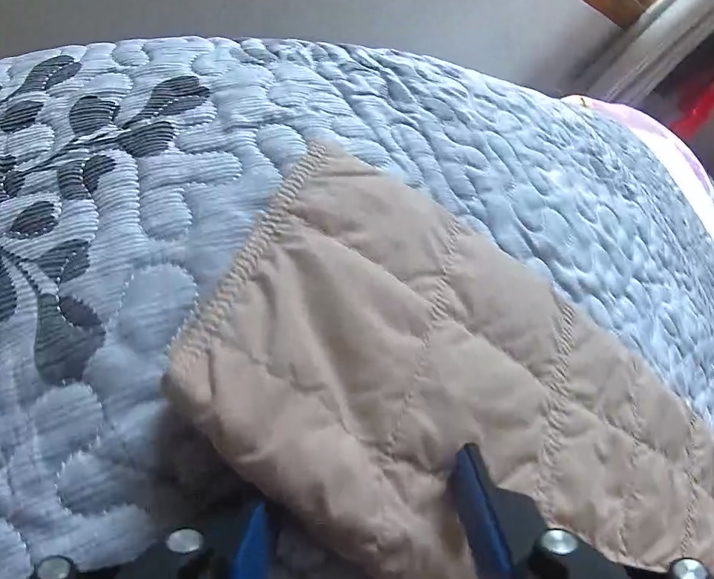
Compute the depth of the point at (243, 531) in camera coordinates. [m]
0.080
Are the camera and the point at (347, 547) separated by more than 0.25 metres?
No
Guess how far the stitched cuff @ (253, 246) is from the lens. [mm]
127
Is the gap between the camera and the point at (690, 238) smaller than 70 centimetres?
Yes
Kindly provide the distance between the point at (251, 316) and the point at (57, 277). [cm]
6.7
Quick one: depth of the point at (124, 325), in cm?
12.3
